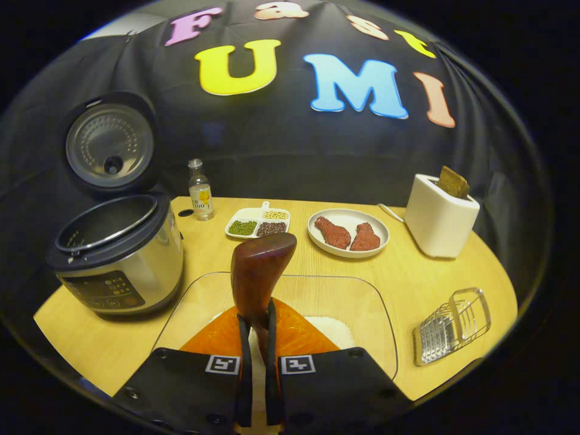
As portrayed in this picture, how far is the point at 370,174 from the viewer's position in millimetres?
659

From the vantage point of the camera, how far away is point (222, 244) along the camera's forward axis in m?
0.425

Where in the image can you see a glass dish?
(360, 283)

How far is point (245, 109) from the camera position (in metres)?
0.567

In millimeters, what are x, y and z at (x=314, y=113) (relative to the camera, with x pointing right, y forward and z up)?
(98, 574, 401)

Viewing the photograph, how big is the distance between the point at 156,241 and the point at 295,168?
1.830ft

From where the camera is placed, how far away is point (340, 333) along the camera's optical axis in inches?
8.50

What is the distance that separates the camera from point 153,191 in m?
0.307

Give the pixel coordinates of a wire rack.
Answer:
[452,326]

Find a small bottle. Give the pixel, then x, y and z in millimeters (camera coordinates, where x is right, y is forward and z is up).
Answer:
(200, 199), at (-246, 494, 59)

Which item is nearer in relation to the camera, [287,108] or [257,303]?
[257,303]

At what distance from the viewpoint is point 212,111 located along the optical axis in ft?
1.837

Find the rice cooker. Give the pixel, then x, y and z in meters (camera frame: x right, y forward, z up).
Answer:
(122,265), at (-0.182, 0.149, -0.061)

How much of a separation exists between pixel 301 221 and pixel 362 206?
0.264m

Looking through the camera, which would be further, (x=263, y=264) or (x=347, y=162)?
(x=347, y=162)

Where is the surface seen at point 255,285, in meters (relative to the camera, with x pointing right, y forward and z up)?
(-0.016, 0.089, -0.038)

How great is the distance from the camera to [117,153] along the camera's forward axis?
0.759 ft

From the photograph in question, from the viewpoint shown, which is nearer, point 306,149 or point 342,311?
point 342,311

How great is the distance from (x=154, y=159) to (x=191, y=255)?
24.7 cm

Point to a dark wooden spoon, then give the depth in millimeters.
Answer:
(260, 265), 84 millimeters

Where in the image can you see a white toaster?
(439,223)

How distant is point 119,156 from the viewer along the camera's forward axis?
9.35 inches

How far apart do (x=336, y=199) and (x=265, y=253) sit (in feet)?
2.182
